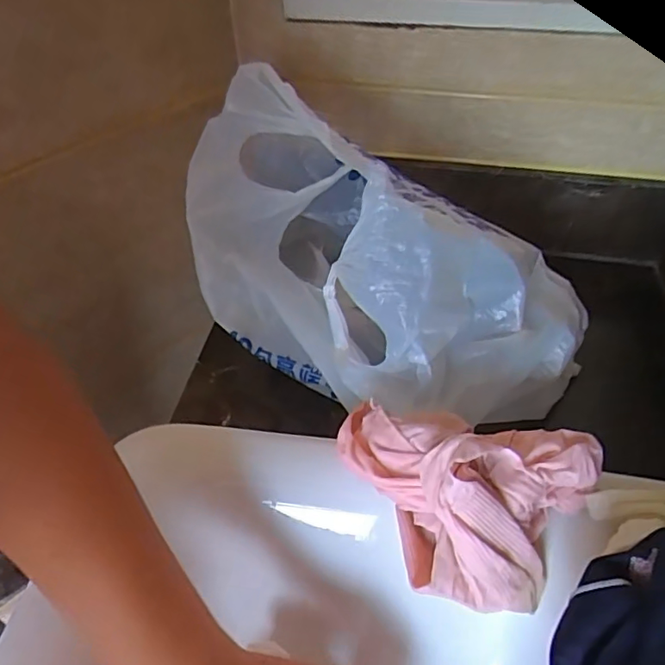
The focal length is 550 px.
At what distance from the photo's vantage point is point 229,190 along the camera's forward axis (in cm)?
50.7

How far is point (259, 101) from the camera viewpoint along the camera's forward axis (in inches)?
19.12

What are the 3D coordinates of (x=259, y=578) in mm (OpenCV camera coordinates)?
(-48, 163, 365)

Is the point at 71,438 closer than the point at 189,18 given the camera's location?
Yes

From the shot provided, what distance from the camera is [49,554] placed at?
0.839ft

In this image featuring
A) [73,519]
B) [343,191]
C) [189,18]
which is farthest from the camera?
[189,18]

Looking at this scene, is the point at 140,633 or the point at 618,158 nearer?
the point at 140,633

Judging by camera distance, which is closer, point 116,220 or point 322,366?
point 322,366

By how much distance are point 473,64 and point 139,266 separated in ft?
1.433

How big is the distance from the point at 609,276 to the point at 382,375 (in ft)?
1.384

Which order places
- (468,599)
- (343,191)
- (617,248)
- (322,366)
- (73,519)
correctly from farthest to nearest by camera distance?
(617,248) > (343,191) > (322,366) > (468,599) > (73,519)

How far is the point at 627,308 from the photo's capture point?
28.11 inches

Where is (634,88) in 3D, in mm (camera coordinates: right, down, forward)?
(315, -255, 576)

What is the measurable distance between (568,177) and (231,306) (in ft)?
1.318

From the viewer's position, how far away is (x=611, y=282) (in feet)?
2.242

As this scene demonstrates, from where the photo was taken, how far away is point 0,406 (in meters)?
0.256

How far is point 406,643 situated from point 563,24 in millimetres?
677

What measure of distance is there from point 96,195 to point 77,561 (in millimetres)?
459

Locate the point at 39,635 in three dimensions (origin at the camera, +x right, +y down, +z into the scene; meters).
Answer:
(-0.193, 0.199, 0.363)

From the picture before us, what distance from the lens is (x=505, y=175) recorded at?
0.627 meters

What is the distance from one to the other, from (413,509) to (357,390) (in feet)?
0.471

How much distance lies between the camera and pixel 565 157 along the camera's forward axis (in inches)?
24.27

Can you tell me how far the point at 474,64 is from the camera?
58.0 cm
